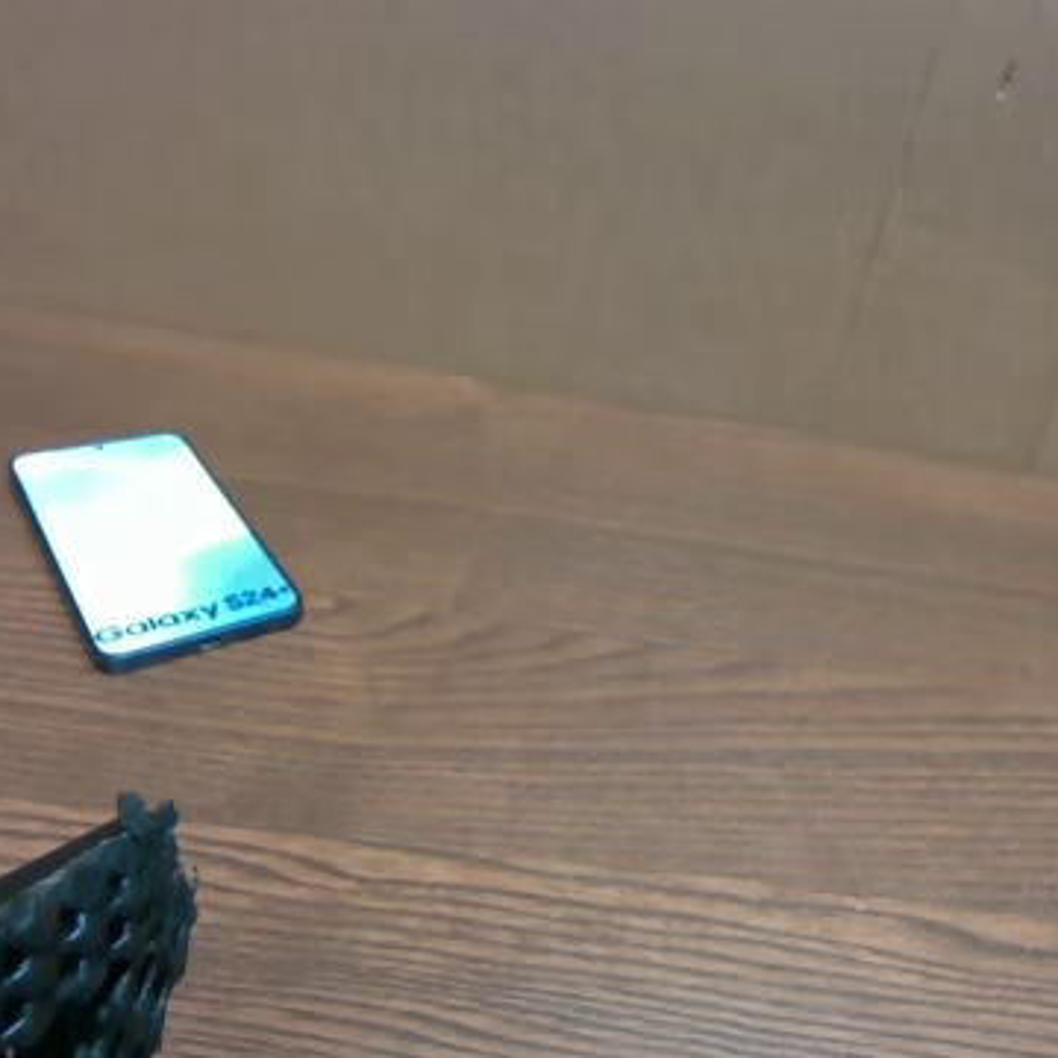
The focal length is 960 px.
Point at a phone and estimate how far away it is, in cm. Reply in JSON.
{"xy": [177, 586], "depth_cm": 36.9}
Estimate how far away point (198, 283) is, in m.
0.59
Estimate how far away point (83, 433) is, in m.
0.47
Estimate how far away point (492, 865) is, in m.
0.30
